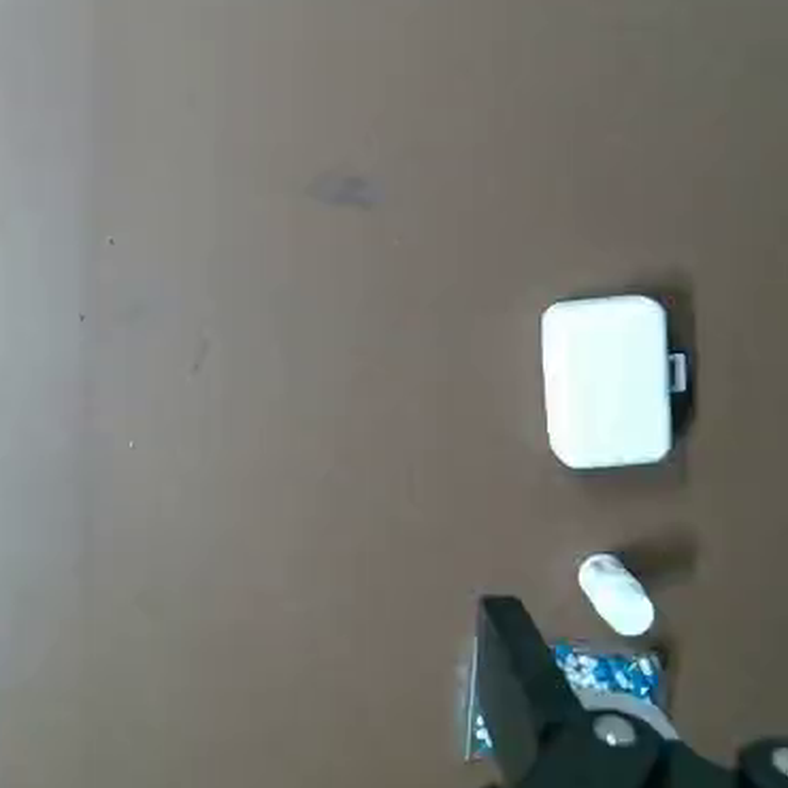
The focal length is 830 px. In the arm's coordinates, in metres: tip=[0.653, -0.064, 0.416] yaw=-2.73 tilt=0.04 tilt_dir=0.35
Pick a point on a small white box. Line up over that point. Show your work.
Small white box: at (612, 375)
Spot straight below the gripper: (298, 329)
Offset right in the picture ~ 0.199 m
Offset up in the picture ~ -0.026 m
Picture right, in the arm's axes = (cos(yaw), sin(yaw)) = (cos(-2.73), sin(-2.73)) = (-0.916, -0.400)
Picture up, in the arm's axes = (-sin(yaw), cos(yaw)) = (0.400, -0.916)
Move = offset right * picture right + offset up * picture up = 0.199 * (-0.916, -0.400) + (-0.026) * (0.400, -0.916) = (-0.193, -0.056) m
Goal = tip + move = (0.653, -0.064) + (-0.193, -0.056) = (0.460, -0.120) m
Distance to move = sqrt((-0.193)**2 + (-0.056)**2) = 0.201 m
Lined up before moving (within 0.02 m)? 0.201 >= 0.02, so no
